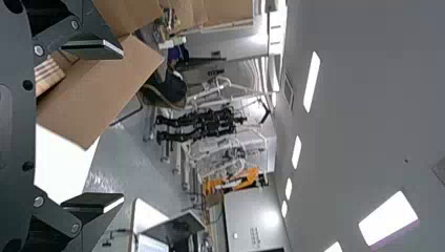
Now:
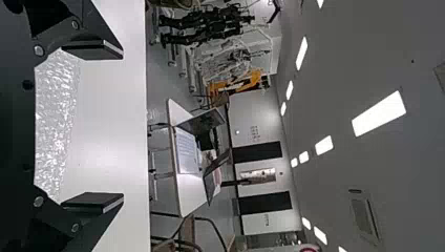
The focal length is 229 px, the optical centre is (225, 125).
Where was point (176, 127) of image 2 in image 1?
[141, 235]
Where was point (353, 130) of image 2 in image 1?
[362, 237]
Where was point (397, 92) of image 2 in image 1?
[400, 193]
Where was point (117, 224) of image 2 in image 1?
out of view
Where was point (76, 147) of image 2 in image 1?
out of view
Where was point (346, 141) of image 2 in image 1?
[358, 249]
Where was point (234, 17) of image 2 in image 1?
[227, 118]
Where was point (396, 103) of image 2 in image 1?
[403, 206]
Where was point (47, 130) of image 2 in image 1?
out of view
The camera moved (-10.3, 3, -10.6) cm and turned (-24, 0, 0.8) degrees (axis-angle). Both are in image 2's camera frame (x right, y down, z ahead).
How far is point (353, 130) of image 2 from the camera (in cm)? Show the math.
Match in image 1: (362, 237)
Lens distortion: small
Corrected for the turn = (362, 237) rotated by (24, 0, -0.8) degrees = (349, 132)
Parallax in x = 349 - 353 = -4 px, too small to triangulate
Estimated depth: about 346.2 cm
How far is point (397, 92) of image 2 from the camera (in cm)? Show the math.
Match in image 1: (400, 193)
Lens distortion: small
Corrected for the turn = (400, 193) rotated by (24, 0, -0.8) degrees = (395, 93)
Parallax in x = 395 - 397 = -2 px, too small to triangulate
Estimated depth: about 242.4 cm
